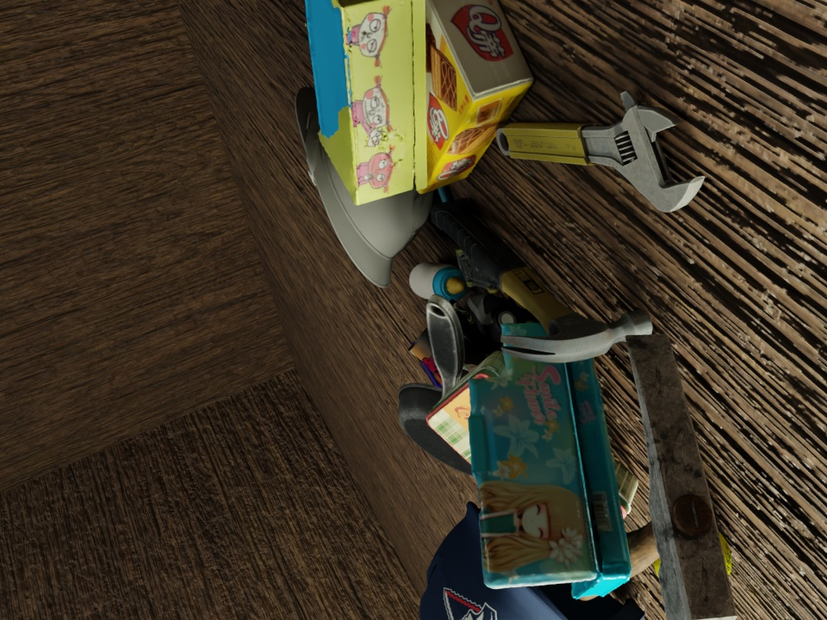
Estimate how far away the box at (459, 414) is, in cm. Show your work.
Edge pixels: (470, 371), (627, 515)
Physical size ≈ 21.6 cm
Size in the image = √((627 - 470)² + (515 - 371)²) = 213 px
Focal length ≈ 790 px
Depth = focal length × physical size / size in the image = 790 × 21.6 / 213 = 80.1 cm
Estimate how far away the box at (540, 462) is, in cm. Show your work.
Edge pixels: (550, 363), (574, 598)
Physical size ≈ 20.3 cm
Size in the image = √((574 - 550)² + (598 - 363)²) = 236 px
Depth = focal length × physical size / size in the image = 790 × 20.3 / 236 = 68.0 cm
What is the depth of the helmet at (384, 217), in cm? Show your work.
Edge pixels: (295, 98), (429, 215)
Physical size ≈ 21.7 cm
Size in the image = √((429 - 295)² + (215 - 98)²) = 178 px
Depth = focal length × physical size / size in the image = 790 × 21.7 / 178 = 96.3 cm
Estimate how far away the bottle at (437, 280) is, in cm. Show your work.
Edge pixels: (408, 281), (466, 286)
Physical size ≈ 7.5 cm
Size in the image = √((466 - 408)² + (286 - 281)²) = 58 px
Depth = focal length × physical size / size in the image = 790 × 7.5 / 58 = 102.2 cm
